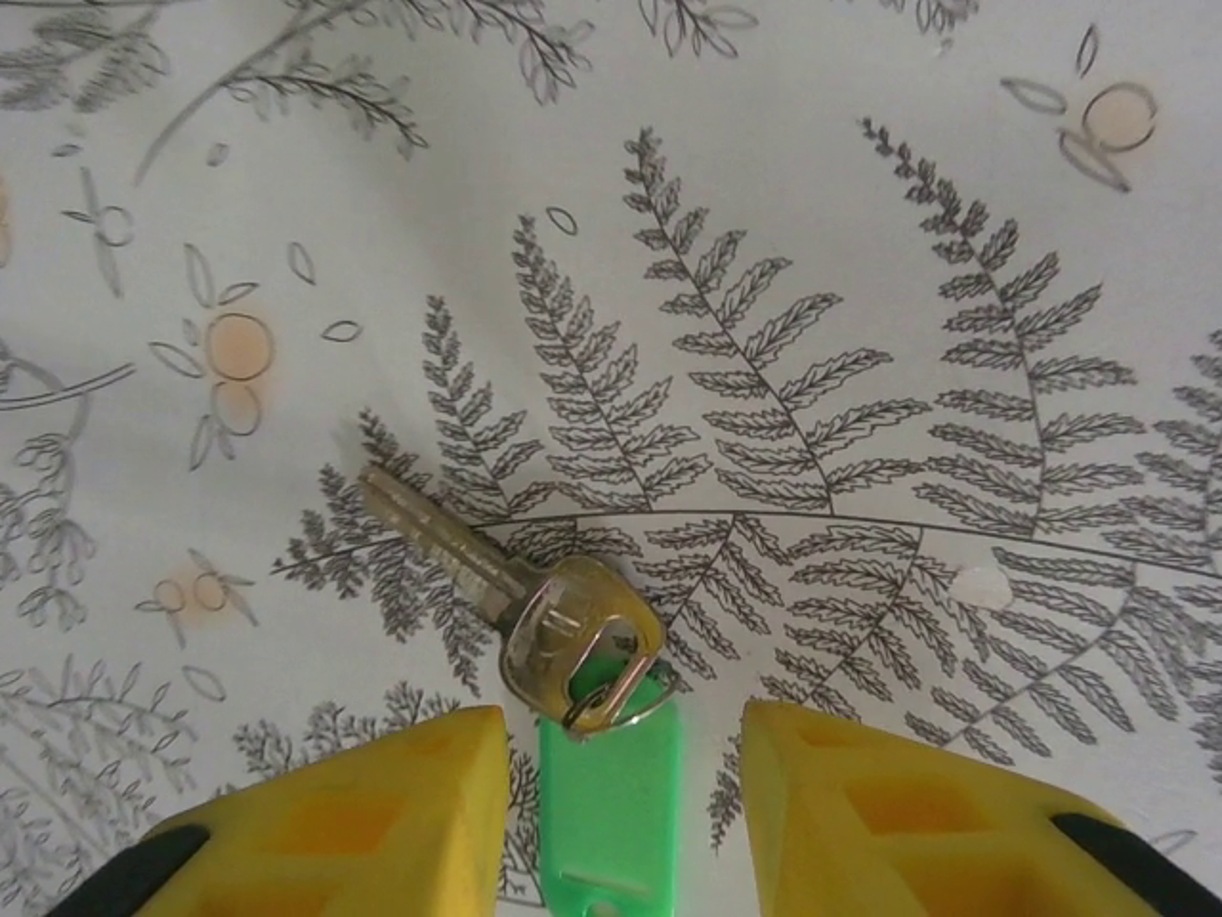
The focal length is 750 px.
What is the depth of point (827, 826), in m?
0.063
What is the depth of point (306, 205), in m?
0.113
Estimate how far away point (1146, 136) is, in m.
0.084
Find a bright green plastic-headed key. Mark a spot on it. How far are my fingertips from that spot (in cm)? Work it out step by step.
Where the fingertips would meet: at (626, 742), depth ≈ 9.3 cm
Bright green plastic-headed key: at (608, 788), depth ≈ 11.3 cm
Forward = object depth - fingertip depth = 11.3 - 9.3 = 2.0 cm
Right of the fingertips ≈ -0.2 cm
Down from the fingertips ≈ 1.5 cm
Straight-line distance = √(forward² + right² + down²) = √(2.0² + (-0.2)² + 1.5²) = 2.5 cm
